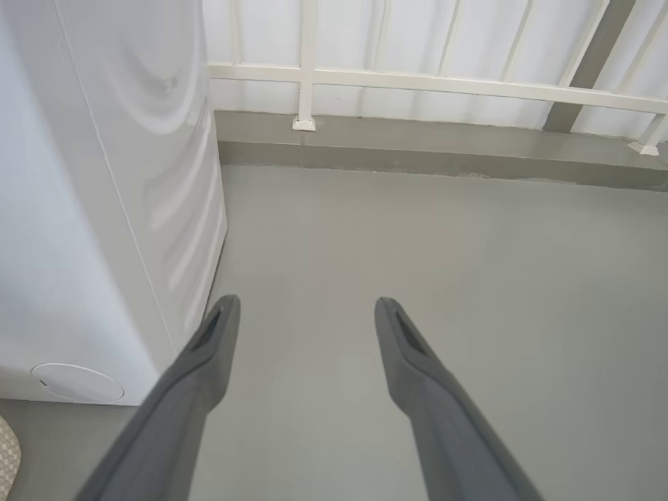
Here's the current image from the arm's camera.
Which is nearer in depth, point <650, 140> or point <272, 323>? Reply in plain English.
In the comparison between point <650, 140> and point <272, 323>, the closer to the camera is point <272, 323>.
Measure point <524, 274> to point <244, 97>, straight line. Reply in plain English.
Measured in 3D, the distance from point <524, 274> to point <244, 97> is 0.870 m.
What distance is point <449, 190> from the camera at? Reply in plain English.
The distance between the lens and point <449, 190> is 0.942 m.
Between point <272, 323> and point <207, 243>, how far is it? Reply in plain English.
The vector from point <207, 243> to point <272, 323> has a length of 0.177 m.
